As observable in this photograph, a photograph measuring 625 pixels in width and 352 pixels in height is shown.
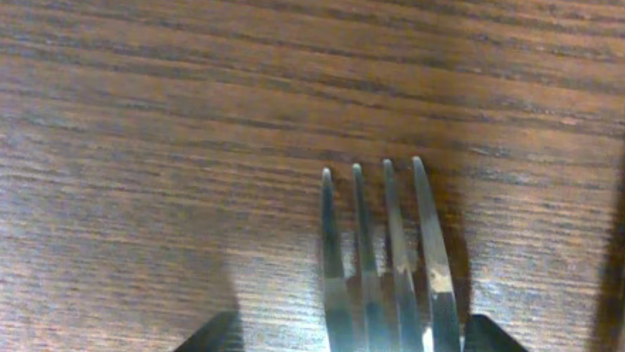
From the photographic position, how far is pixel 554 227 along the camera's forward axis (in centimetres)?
9.3

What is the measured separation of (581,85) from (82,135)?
96 mm

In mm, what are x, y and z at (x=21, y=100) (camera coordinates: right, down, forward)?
(-52, -14, 87)

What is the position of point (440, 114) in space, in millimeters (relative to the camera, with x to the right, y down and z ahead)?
(25, -12, 87)

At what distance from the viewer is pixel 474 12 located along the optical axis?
3.22 inches

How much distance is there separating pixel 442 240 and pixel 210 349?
0.161ft

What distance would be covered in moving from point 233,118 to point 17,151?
4.0cm

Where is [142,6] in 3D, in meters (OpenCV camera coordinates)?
(-0.030, -0.030, 0.082)

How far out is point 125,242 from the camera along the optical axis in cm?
9.4

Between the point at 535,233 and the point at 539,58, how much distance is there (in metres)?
0.036

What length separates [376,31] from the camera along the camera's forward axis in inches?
3.26

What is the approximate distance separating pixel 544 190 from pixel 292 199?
0.169 feet

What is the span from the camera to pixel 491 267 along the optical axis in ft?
0.314

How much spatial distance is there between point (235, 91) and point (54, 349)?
0.221 feet

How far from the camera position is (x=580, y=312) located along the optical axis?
99 millimetres

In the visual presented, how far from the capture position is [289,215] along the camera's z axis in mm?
93

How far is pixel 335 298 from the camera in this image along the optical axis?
0.314 ft

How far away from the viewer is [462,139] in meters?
0.088
